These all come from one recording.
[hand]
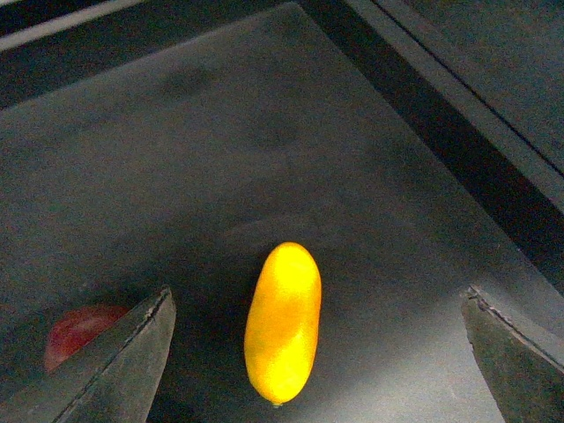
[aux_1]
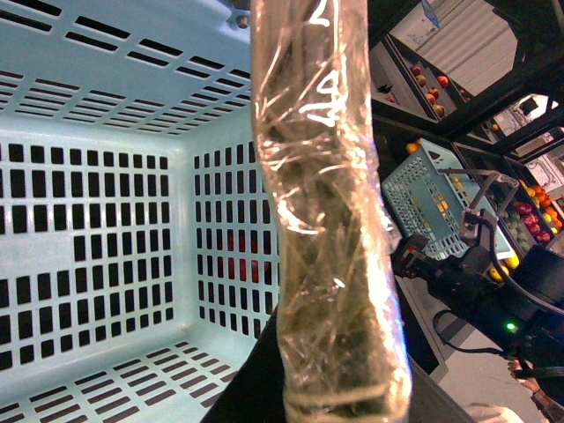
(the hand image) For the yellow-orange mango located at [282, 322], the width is 56 mm.
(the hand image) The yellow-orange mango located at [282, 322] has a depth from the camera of 256 mm.
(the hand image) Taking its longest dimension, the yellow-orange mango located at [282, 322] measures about 123 mm.
